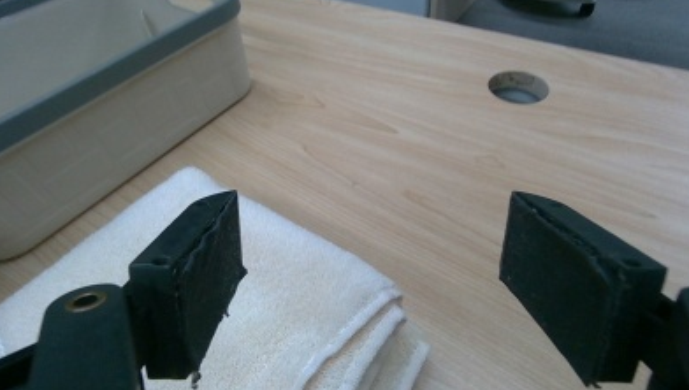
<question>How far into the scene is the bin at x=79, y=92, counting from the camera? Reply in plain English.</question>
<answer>Looks like 224 mm.</answer>
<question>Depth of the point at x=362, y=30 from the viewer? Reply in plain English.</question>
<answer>The depth is 414 mm.</answer>
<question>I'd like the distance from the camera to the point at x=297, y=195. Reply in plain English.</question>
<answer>It's about 265 mm away.</answer>
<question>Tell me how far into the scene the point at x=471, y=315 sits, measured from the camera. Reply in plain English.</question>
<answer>The camera is 202 mm from the point at x=471, y=315.</answer>
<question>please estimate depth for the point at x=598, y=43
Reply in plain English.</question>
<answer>It's roughly 1378 mm from the lens.</answer>
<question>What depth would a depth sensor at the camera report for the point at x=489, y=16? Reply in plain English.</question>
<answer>About 1569 mm.</answer>
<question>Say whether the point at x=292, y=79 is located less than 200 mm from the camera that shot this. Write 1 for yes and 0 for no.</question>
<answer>0</answer>
